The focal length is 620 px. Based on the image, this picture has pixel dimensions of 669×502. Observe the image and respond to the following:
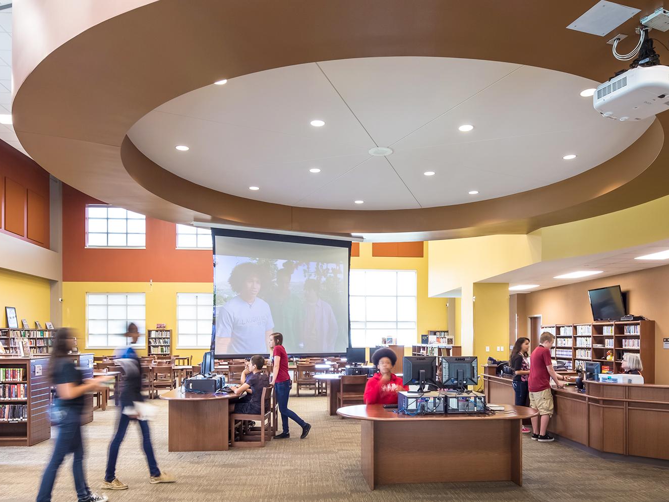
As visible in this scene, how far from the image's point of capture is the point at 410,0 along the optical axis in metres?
3.07

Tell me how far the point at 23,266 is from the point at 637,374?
15993 millimetres

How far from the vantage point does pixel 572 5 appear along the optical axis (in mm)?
3038

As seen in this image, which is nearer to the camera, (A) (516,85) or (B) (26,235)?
(A) (516,85)

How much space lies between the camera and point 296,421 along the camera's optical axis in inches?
346

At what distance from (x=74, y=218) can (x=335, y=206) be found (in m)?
14.3

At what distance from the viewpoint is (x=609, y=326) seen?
45.3 ft

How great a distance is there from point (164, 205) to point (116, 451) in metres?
3.22

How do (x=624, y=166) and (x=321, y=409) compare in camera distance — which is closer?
(x=624, y=166)

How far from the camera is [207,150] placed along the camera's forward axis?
22.2 ft

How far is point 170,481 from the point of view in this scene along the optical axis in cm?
625

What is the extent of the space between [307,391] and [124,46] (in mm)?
13670

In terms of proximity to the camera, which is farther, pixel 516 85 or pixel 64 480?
pixel 64 480

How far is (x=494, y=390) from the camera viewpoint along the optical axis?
10720 mm

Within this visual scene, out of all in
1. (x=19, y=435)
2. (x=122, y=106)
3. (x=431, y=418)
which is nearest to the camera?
(x=122, y=106)

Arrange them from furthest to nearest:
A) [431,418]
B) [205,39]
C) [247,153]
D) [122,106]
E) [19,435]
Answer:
1. [19,435]
2. [247,153]
3. [431,418]
4. [122,106]
5. [205,39]

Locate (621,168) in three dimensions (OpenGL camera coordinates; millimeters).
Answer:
(3175, 914, -6846)

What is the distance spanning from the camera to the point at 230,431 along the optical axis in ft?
26.9

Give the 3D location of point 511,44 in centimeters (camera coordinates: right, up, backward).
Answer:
(99, 115, -347)

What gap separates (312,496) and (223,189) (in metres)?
4.51

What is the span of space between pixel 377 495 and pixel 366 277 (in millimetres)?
18117

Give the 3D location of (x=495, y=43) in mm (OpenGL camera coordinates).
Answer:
(899, 1155, -3464)

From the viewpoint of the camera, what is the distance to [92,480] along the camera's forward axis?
639 centimetres
